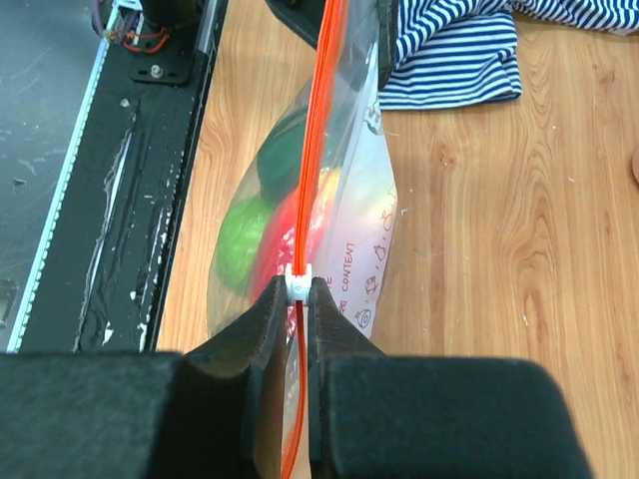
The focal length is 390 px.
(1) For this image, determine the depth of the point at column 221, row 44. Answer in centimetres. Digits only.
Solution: 46.7
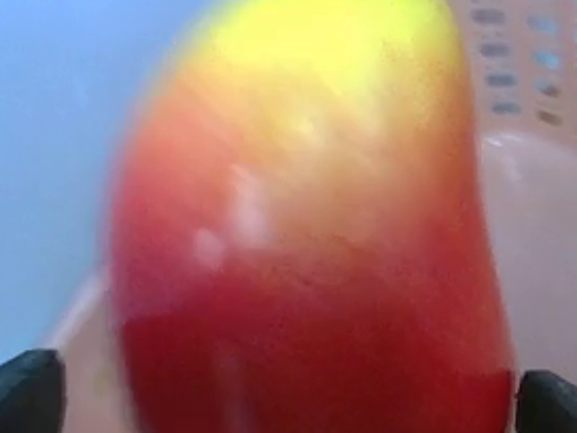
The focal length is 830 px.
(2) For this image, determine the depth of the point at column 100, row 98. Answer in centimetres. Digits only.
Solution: 37.0
